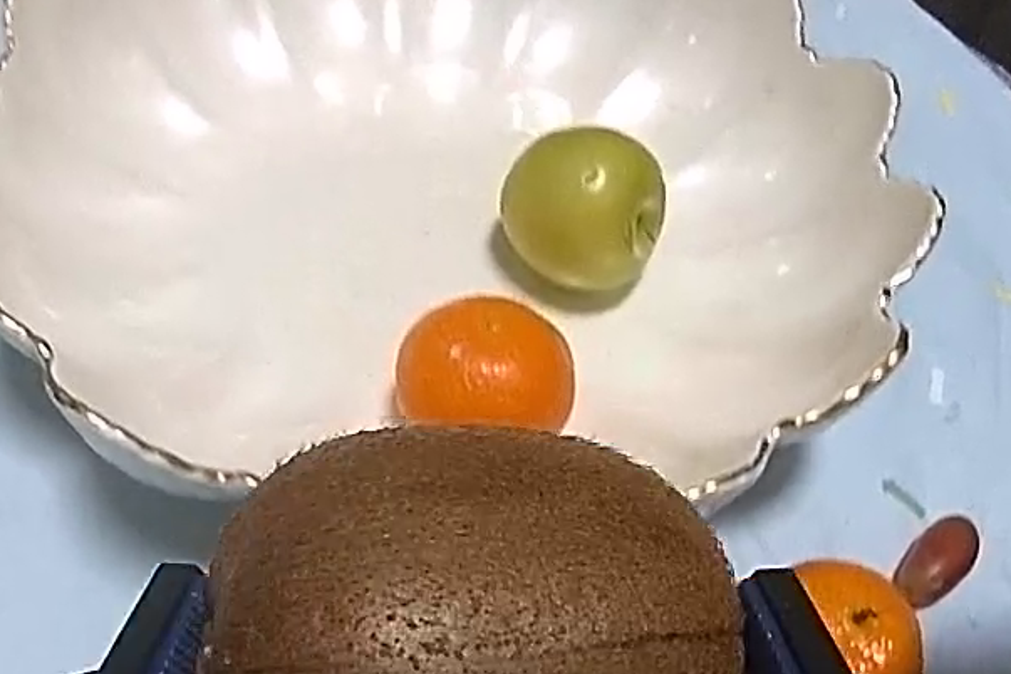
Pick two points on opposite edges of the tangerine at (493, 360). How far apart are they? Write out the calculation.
Actual size: about 4.3 cm
Edges: (397, 354), (573, 365)
Size in the image = sqrt((573 - 397)^2 + (365 - 354)^2) = 176 px
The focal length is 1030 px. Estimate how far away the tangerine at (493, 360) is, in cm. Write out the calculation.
Depth = focal length * actual size / size in the image = 1030 * 4.3 / 176 = 25.2 cm
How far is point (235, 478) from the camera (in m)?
0.20
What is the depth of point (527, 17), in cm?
37.6
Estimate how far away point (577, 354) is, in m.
0.29
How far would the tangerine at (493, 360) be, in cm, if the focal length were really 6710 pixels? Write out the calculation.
Depth = focal length * actual size / size in the image = 6710 * 4.3 / 176 = 163.9 cm
